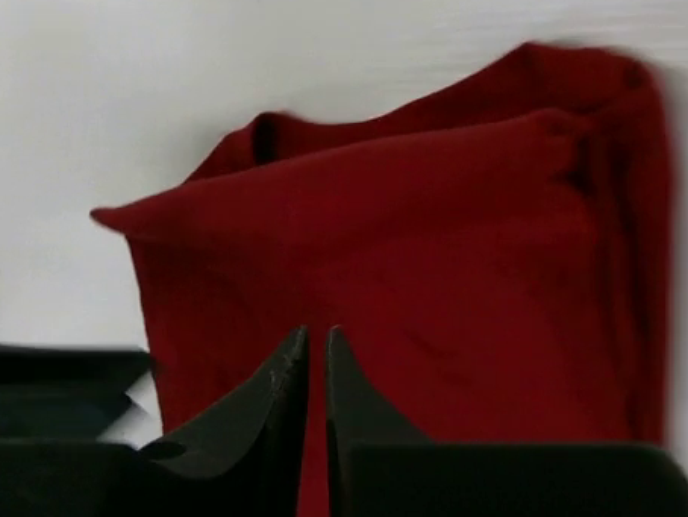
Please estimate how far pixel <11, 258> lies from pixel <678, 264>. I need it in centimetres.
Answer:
49.9
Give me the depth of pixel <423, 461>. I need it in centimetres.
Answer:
3.3
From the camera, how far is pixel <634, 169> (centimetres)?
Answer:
20.7
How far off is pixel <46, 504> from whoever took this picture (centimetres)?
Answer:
3.2
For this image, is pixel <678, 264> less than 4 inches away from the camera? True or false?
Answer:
False
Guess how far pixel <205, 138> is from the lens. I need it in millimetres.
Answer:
339
